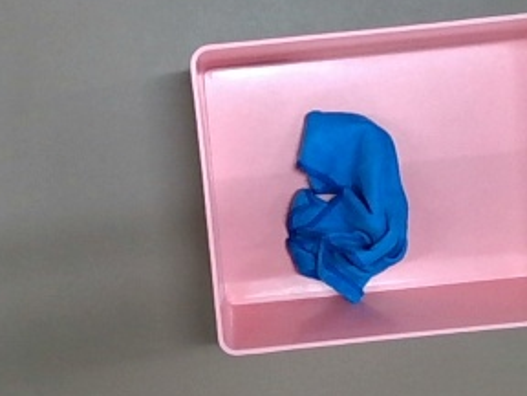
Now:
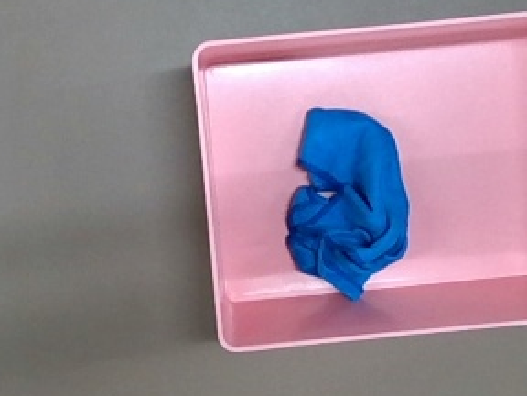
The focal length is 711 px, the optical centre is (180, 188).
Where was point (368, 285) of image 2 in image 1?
[368, 287]
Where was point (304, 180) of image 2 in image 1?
[304, 183]
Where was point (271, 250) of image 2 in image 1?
[271, 253]
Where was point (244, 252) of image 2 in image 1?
[244, 255]
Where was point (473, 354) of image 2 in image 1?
[473, 356]
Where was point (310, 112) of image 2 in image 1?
[309, 115]
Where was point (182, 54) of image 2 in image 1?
[180, 58]
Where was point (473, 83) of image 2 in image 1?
[471, 85]
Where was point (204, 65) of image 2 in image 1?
[202, 69]
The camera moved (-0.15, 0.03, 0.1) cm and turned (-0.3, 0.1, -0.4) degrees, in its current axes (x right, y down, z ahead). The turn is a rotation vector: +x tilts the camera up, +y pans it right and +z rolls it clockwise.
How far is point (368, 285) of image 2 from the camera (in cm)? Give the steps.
Match in image 1: (368, 287)
Lens distortion: small
With the camera's turn undone = (368, 287) rotated by (0.3, -0.1, 0.4) degrees = (366, 284)
Shift in x = 366 - 368 = -2 px, too small to triangulate
Depth ≈ 65.2 cm
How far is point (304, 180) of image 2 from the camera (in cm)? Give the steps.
Match in image 1: (304, 183)
Lens distortion: small
With the camera's turn undone = (304, 183) rotated by (0.3, -0.1, 0.4) degrees = (303, 180)
Shift in x = 303 - 304 = -1 px, too small to triangulate
Depth ≈ 64.0 cm
